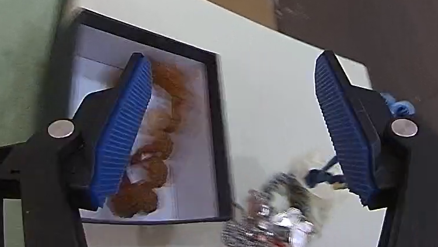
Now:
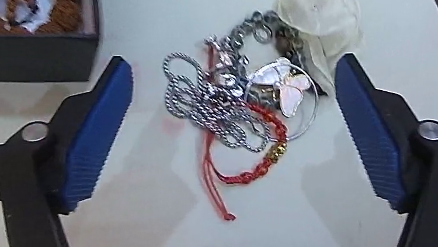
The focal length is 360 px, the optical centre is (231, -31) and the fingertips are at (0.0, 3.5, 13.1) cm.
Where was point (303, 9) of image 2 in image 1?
[310, 172]
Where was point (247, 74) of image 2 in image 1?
[271, 217]
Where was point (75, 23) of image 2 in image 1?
[162, 175]
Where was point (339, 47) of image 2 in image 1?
[330, 203]
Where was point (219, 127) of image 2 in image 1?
out of view
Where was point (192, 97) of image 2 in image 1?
[239, 233]
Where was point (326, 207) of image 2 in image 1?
out of view
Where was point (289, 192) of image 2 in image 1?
out of view
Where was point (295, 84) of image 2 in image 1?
[301, 228]
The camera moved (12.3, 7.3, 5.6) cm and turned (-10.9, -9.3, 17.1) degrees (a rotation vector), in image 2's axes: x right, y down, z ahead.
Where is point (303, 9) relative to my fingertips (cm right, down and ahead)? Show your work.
Same point in image 1: (310, 172)
Lens distortion: too large to triangulate
Estimated depth: about 24.9 cm
Right of the camera = (x - centre x) * depth / focal length = (303 - 231) * 24.9 / 360 = 5.0 cm
Down from the camera = (y - centre y) * depth / focal length = (9 - (-31)) * 24.9 / 360 = 2.8 cm
From the fingertips = (right, down, depth) - fingertips = (5.0, 2.8, 24.9) - (0.0, 3.5, 13.1) = (5.0, -0.7, 11.8) cm
If I closed now, would that point be between the fingertips? no
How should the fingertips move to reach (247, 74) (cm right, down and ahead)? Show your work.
Same point in image 1: (271, 217)
Lens distortion: too large to triangulate
Estimated depth: about 22.3 cm
Right of the camera: about 1.0 cm
Down from the camera: about 6.7 cm
From the fingertips = (right, down, depth) - fingertips = (1.0, 6.7, 22.3) - (0.0, 3.5, 13.1) = (1.0, 3.2, 9.2) cm
If I closed now, would that point be between the fingertips? no
